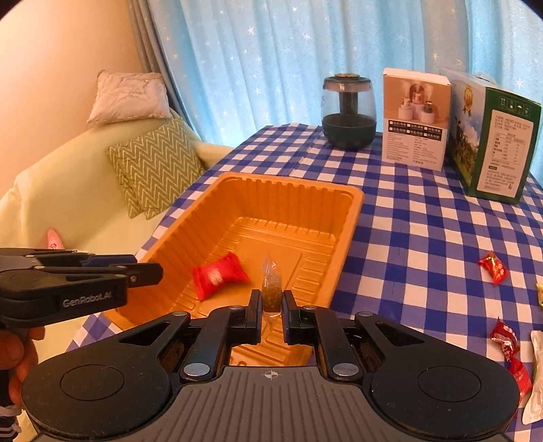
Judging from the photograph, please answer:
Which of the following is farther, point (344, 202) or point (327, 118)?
point (327, 118)

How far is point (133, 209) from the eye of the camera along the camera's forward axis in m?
1.092

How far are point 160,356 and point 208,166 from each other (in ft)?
4.062

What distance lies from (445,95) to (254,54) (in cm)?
74.9

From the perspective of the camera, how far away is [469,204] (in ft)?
1.089

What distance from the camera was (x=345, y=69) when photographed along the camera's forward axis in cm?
65.0

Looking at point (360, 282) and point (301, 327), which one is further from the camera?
point (360, 282)

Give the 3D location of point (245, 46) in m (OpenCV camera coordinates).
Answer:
(-0.098, -0.731, 0.779)

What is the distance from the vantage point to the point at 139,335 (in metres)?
0.073

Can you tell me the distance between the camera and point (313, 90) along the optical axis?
793 mm

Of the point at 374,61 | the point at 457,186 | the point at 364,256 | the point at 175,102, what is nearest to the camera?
the point at 364,256

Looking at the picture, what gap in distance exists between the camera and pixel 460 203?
0.340m

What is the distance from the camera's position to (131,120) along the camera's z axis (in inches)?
40.96

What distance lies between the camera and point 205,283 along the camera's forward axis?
29.5 cm

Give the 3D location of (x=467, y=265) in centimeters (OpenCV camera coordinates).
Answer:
(26.0, 3.9, 25.9)

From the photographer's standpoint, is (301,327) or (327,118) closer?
(301,327)

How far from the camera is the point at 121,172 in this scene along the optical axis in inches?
40.35

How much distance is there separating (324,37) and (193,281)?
2.591 feet

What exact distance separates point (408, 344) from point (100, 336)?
35.6cm

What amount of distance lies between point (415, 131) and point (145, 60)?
154.6cm

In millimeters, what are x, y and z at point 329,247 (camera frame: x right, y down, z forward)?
(77, 16, 330)

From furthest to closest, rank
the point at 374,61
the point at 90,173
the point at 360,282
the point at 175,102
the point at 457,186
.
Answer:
the point at 175,102
the point at 90,173
the point at 374,61
the point at 457,186
the point at 360,282

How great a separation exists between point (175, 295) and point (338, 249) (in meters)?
0.207
